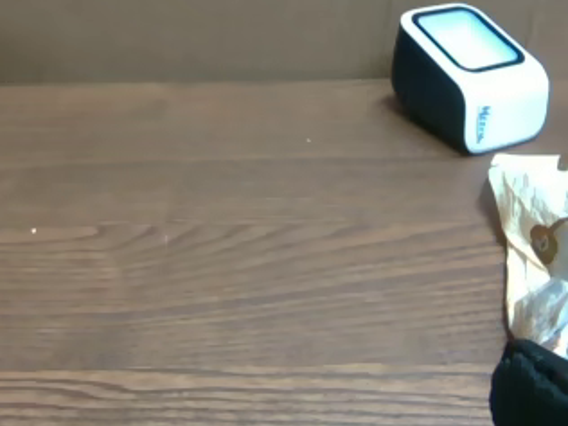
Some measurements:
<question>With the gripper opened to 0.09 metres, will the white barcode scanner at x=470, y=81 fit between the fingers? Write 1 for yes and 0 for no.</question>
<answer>0</answer>
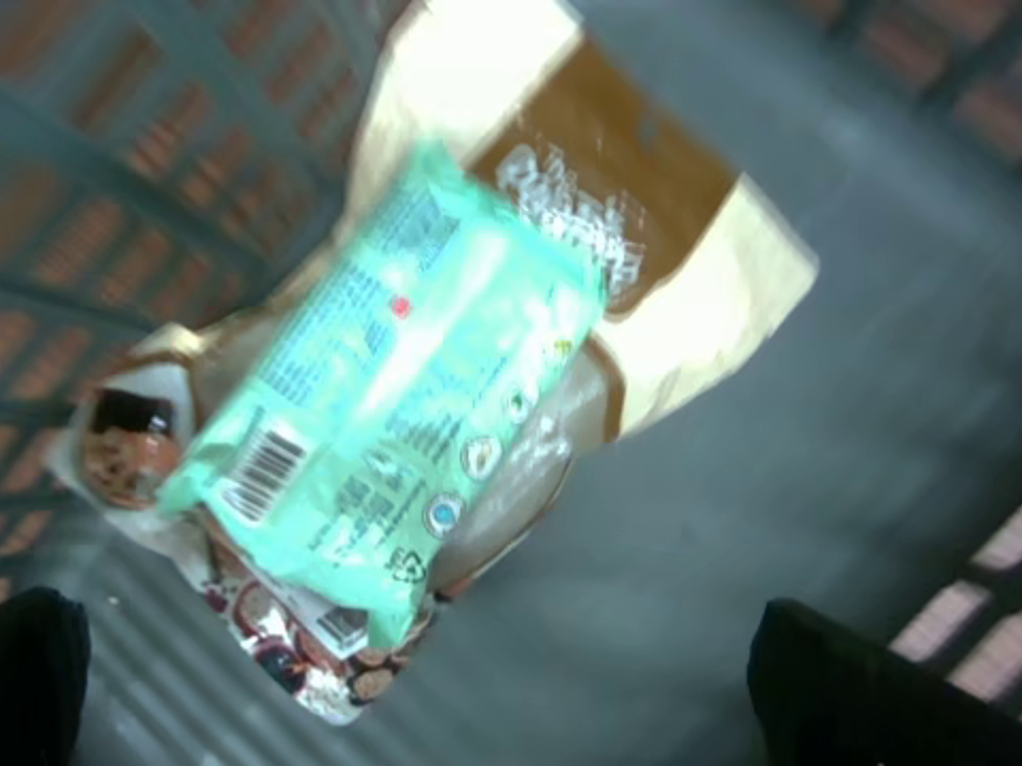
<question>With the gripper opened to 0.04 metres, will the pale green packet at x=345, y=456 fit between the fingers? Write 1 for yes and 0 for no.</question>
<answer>0</answer>
